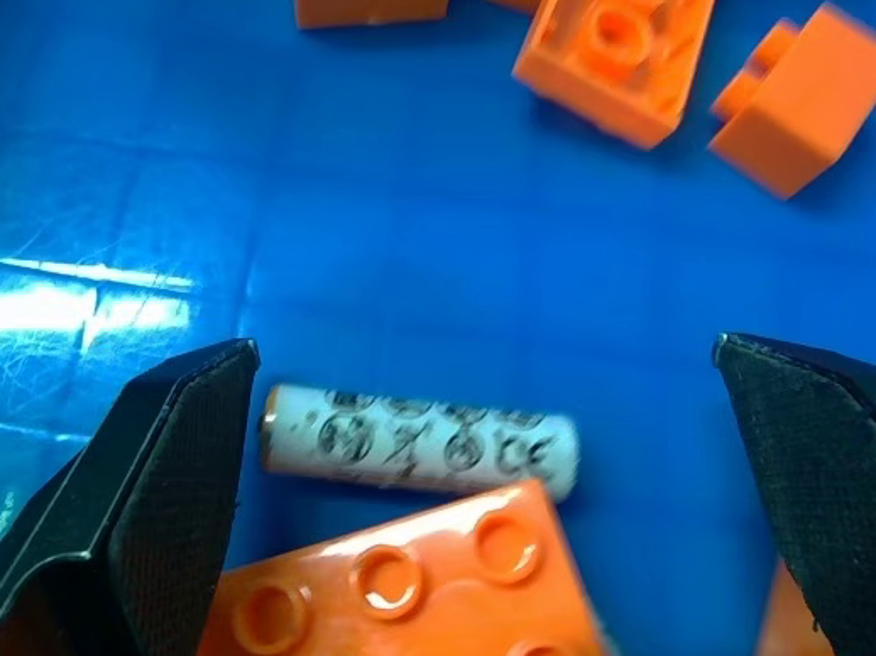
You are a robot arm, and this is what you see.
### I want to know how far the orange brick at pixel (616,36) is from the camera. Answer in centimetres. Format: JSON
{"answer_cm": 12.7}

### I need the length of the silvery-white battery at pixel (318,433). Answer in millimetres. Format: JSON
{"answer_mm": 47}

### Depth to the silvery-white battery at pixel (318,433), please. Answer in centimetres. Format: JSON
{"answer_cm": 9.8}

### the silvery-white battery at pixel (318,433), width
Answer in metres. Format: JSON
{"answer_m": 0.013}

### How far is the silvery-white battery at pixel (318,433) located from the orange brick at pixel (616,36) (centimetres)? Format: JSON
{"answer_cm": 9.4}

